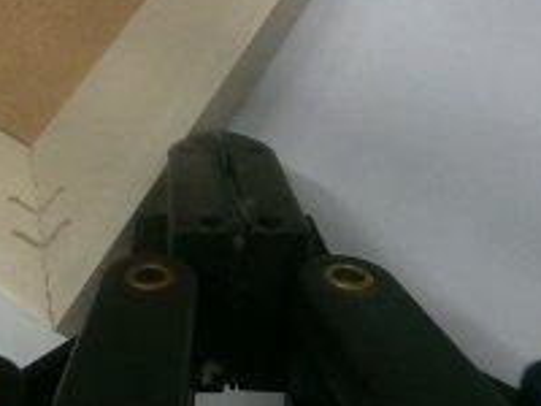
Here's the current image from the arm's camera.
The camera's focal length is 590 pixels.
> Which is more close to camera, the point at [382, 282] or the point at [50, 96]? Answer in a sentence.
Weighing the point at [382, 282] against the point at [50, 96] for camera distance, the nearer is the point at [382, 282].
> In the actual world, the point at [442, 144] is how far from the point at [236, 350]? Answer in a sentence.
The straight-line distance between the point at [442, 144] and the point at [236, 350] is 0.065 m.
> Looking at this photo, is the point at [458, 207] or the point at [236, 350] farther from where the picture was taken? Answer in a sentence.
Of the point at [458, 207] and the point at [236, 350], the more distant from the viewpoint is the point at [458, 207].
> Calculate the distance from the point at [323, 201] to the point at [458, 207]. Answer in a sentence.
Taking depth into account, the point at [323, 201] and the point at [458, 207] are 0.025 m apart.
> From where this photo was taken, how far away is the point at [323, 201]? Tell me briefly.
The depth of the point at [323, 201] is 0.118 m.
